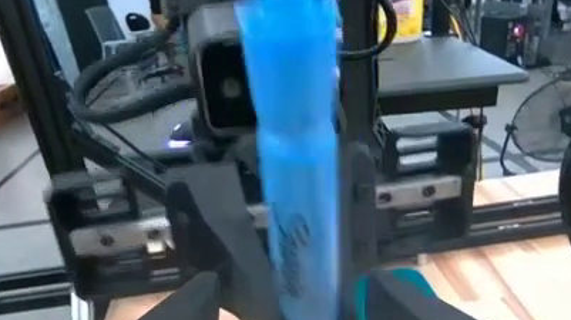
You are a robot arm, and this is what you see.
[request] sideways move needed to align with the blue marker?
[reply] 0.4 cm left
[request] What's the distance from my viewpoint to the blue marker?
[reply] 9.2 cm
